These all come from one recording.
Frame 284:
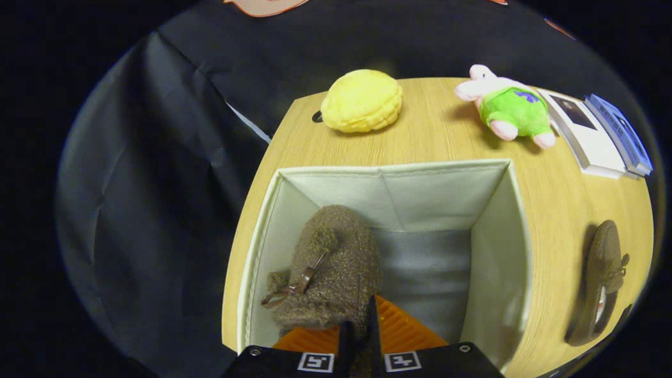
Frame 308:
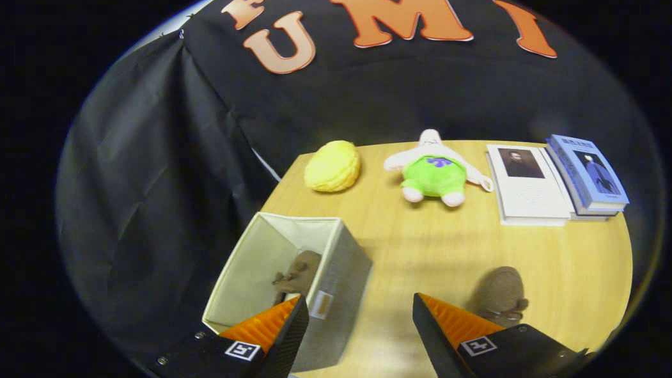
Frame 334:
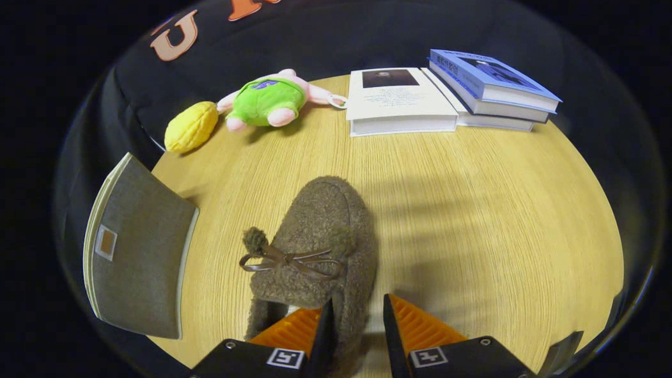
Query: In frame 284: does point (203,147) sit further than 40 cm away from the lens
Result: yes
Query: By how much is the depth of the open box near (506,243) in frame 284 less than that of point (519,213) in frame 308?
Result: 18.1 cm
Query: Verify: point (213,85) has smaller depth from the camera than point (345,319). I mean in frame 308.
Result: no
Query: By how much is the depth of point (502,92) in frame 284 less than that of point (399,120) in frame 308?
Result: 47.5 cm
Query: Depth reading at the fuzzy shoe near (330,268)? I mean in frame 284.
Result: approx. 12.4 cm
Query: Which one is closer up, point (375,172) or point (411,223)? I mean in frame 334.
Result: point (411,223)
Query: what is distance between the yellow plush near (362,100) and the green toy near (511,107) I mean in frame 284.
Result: approx. 24.5 cm
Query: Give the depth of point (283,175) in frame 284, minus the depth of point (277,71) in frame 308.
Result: -53.3 cm
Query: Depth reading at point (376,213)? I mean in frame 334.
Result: approx. 22.5 cm
